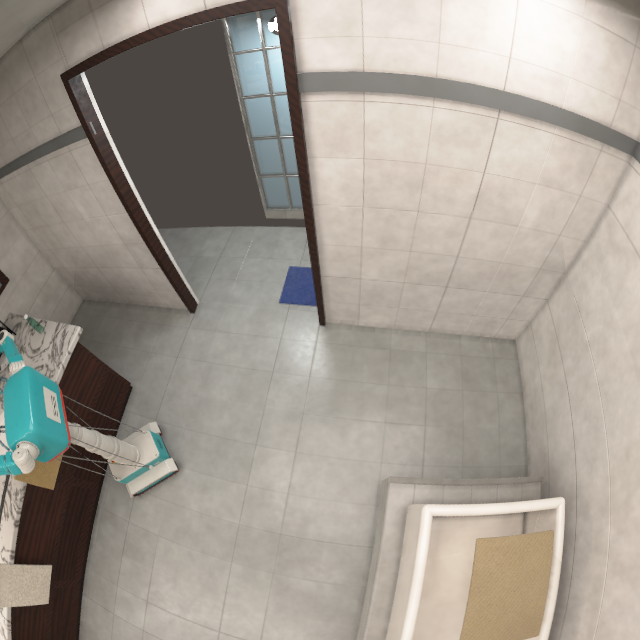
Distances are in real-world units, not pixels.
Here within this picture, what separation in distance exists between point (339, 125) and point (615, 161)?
144.0 cm

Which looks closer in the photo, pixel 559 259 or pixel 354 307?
pixel 559 259

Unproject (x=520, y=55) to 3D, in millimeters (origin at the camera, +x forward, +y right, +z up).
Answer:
(749, 798, 1053)

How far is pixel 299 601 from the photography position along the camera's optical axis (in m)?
1.479

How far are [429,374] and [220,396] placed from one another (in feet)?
5.401

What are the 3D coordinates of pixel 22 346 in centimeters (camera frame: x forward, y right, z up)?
(165.4, -230.1, -20.5)

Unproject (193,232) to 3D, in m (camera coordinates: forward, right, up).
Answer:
(3.502, -1.532, 1.060)

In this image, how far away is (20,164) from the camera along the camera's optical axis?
4.616 feet

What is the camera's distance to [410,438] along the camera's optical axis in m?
2.066

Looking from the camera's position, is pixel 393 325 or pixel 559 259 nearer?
pixel 559 259

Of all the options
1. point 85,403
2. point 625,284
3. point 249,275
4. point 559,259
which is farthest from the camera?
point 249,275

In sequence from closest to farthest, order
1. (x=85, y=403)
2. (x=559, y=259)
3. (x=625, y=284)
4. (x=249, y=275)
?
(x=625, y=284) → (x=559, y=259) → (x=85, y=403) → (x=249, y=275)

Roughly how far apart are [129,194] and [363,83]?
1.619 metres

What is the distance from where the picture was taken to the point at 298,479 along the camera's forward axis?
6.465ft

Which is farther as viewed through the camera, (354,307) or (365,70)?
(354,307)

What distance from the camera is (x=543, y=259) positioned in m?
1.619

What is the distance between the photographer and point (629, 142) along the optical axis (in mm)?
810

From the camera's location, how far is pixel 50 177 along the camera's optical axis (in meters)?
1.557

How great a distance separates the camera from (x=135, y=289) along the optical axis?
2.694 meters

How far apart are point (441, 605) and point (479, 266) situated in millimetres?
2068

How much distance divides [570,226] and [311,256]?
1621 mm

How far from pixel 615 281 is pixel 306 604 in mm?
2672

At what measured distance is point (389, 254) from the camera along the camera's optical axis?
6.158ft
